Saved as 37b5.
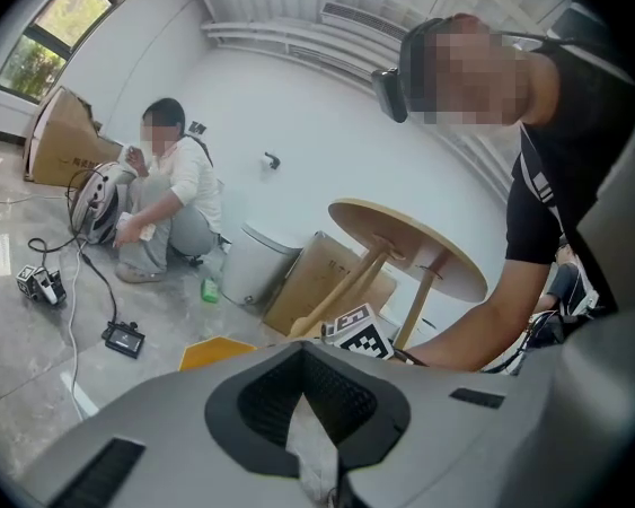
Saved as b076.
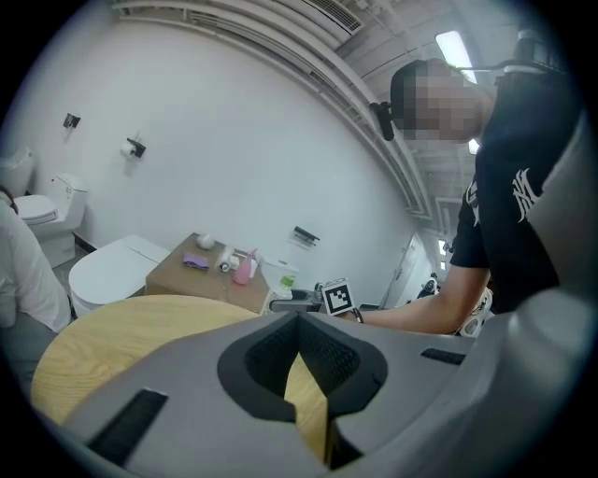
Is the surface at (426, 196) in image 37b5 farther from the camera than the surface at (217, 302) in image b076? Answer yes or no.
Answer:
yes
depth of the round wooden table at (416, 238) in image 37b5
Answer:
33.9 cm
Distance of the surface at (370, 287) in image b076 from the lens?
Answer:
238.1 cm
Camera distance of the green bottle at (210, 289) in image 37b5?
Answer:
83.2 cm
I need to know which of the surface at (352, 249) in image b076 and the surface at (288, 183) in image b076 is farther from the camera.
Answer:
the surface at (352, 249) in image b076
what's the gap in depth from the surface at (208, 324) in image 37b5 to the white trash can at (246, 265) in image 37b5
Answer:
22.8 cm
